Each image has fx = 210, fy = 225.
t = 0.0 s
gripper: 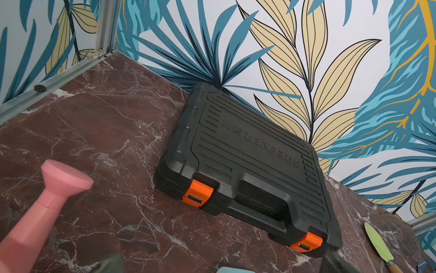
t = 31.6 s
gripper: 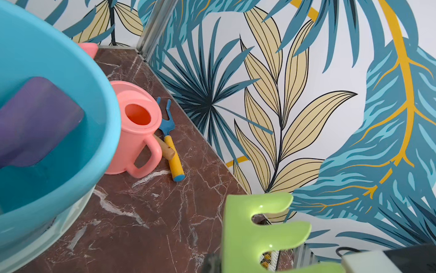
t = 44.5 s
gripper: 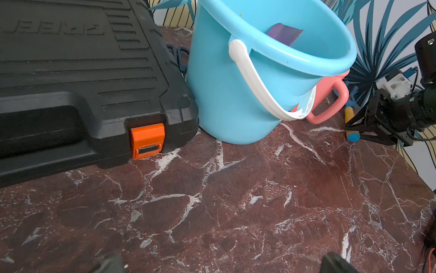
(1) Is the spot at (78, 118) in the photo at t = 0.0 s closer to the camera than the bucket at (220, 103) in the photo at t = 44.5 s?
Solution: Nope.
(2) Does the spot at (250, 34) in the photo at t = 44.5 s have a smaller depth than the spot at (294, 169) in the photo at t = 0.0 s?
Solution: Yep.
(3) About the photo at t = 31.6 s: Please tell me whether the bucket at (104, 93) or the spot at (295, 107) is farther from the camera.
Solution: The spot at (295, 107).
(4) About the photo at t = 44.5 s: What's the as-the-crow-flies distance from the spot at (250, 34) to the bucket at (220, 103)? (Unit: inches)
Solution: 4.2 inches.
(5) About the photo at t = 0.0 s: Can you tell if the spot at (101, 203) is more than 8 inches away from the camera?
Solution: Yep.
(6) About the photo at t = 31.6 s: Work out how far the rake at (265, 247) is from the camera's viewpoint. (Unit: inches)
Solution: 3.8 inches.
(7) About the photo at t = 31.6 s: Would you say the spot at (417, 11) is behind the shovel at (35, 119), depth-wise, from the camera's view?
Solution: Yep.
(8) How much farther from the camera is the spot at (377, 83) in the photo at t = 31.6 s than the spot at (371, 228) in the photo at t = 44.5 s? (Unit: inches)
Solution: 2.6 inches.
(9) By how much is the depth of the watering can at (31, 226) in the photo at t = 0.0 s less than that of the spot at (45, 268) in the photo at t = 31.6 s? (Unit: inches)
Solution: 3.0 inches.
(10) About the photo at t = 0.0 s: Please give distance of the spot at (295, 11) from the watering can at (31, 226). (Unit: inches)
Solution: 21.8 inches.
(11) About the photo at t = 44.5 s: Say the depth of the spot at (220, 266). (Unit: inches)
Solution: 9.5 inches.
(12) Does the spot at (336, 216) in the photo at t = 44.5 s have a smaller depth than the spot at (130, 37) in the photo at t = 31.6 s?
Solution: Yep.
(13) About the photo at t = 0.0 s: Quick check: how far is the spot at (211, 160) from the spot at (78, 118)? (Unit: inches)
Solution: 9.6 inches.
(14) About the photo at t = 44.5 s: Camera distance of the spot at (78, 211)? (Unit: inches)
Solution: 8.9 inches.
